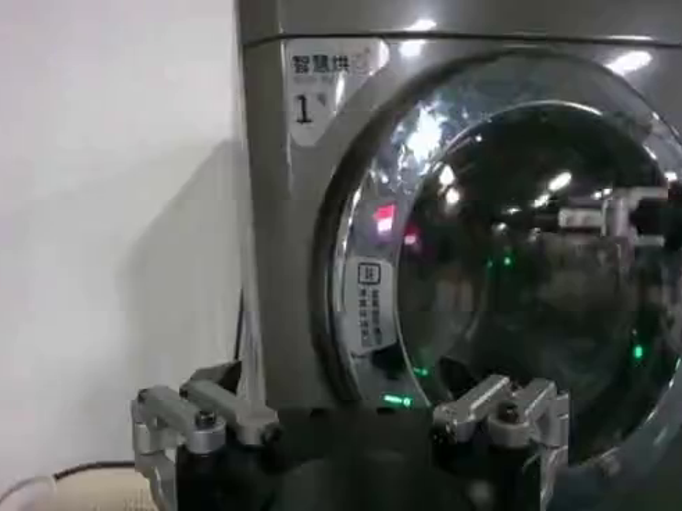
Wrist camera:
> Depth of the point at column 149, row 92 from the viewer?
It's 122 cm away.
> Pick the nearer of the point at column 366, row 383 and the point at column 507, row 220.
That's the point at column 366, row 383.
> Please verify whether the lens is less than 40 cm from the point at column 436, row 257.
No.
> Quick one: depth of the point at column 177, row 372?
About 118 cm from the camera.
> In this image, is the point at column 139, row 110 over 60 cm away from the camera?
Yes.
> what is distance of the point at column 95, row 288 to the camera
Somewhere near 114 cm.
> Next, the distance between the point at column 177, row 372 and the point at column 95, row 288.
About 30 cm, straight-line.
